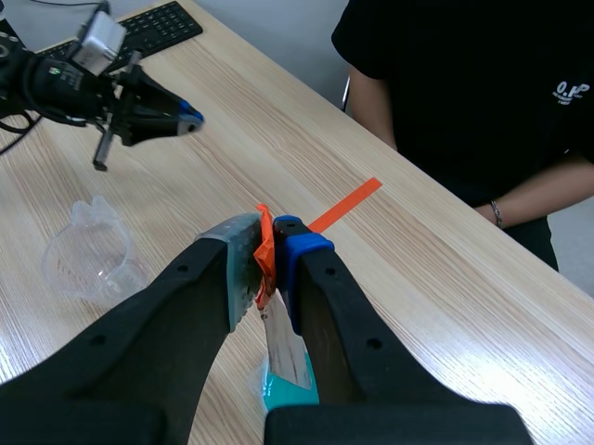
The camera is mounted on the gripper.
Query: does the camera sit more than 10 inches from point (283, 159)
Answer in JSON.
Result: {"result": true}
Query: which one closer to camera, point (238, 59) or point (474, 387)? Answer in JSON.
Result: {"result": "point (474, 387)"}
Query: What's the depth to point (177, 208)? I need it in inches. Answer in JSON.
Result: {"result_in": 20}
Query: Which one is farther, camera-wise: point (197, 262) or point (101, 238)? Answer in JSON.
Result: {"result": "point (101, 238)"}
